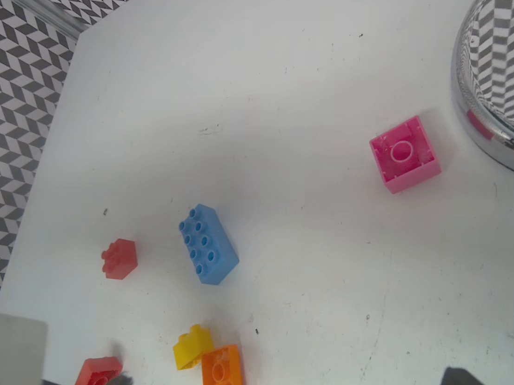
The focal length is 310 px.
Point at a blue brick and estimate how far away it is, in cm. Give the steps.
Pixel: (209, 247)
Edge pixels: (190, 210), (223, 278)
Size in pixels = √((223 - 190)² + (278 - 210)²) = 76 px
Physical size ≈ 6.5 cm
Distance from the camera = focal length · physical size / size in pixels = 310 · 6.5 / 76 = 26.5 cm
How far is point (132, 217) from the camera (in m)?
0.362
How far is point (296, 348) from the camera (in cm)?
21.3
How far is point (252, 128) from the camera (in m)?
0.287
